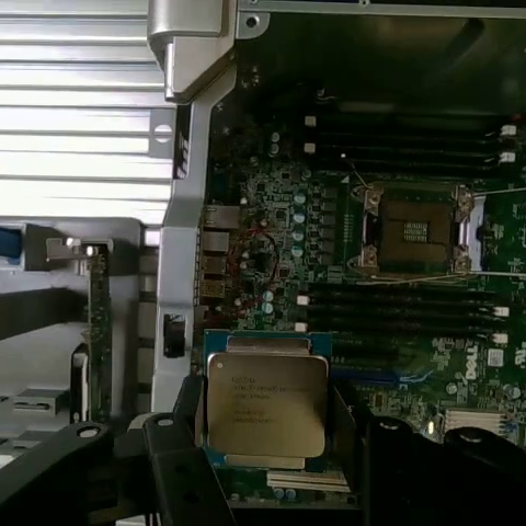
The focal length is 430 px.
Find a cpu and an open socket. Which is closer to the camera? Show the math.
Cpu: at (267, 406), depth ≈ 13.6 cm
Open socket: at (415, 231), depth ≈ 33.9 cm
Depths: 13.6 < 33.9
Closer to the camera: cpu
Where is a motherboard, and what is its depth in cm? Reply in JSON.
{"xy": [389, 318], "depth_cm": 34.2}
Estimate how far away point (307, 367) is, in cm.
13.6
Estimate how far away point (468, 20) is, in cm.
19.9
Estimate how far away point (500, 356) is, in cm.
33.9
